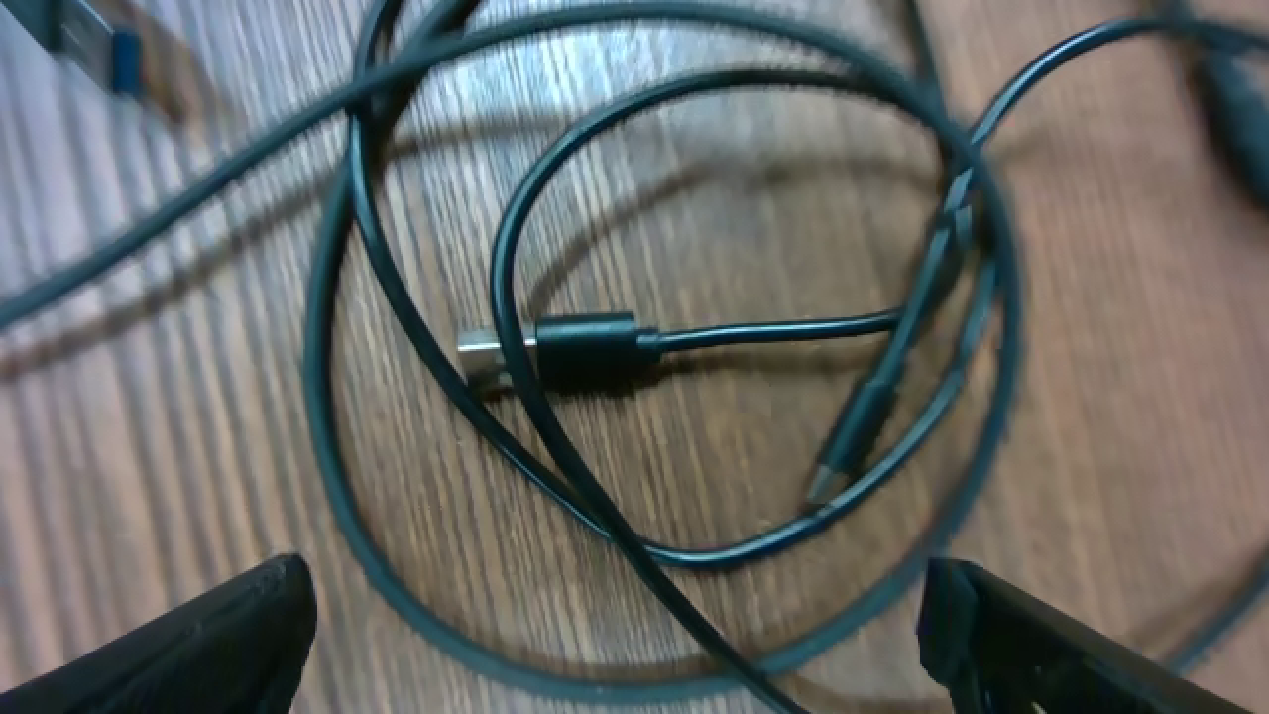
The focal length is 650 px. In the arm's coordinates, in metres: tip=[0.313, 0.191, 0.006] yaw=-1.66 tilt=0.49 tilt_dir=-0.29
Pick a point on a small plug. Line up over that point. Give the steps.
Small plug: at (585, 357)
Where the gripper would land: (618, 563)
Offset right in the picture ~ -0.006 m
Offset up in the picture ~ 0.035 m
Picture right, in the arm's axes = (cos(yaw), sin(yaw)) = (cos(-1.66), sin(-1.66)) = (-0.089, -0.996)
Picture up, in the arm's axes = (-sin(yaw), cos(yaw)) = (0.996, -0.089)
Move = offset right * picture right + offset up * picture up = -0.006 * (-0.089, -0.996) + 0.035 * (0.996, -0.089) = (0.035, 0.003) m
Goal = tip + move = (0.313, 0.191) + (0.035, 0.003) = (0.348, 0.194) m
Length of the move = sqrt(0.035**2 + 0.003**2) = 0.035 m
Lined up before the move (within 0.02 m)? 0.035 >= 0.02, so no
